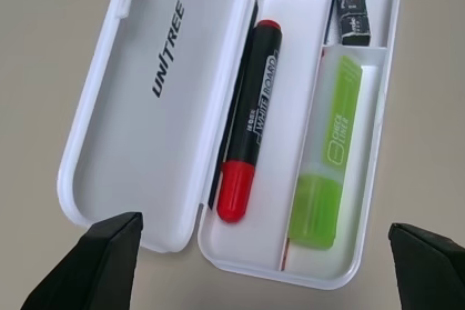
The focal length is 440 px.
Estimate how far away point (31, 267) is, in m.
0.273
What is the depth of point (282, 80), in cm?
26.6
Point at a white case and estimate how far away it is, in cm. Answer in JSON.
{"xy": [141, 151], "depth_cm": 21.2}
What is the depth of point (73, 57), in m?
0.310
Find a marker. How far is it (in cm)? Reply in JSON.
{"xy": [260, 76], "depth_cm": 25.6}
